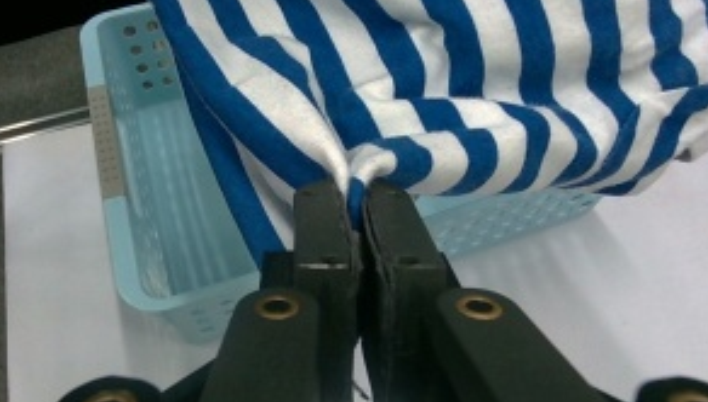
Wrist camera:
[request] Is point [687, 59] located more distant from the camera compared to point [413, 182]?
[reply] yes
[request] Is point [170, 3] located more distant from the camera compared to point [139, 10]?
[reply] no
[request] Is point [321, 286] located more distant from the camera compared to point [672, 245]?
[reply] no
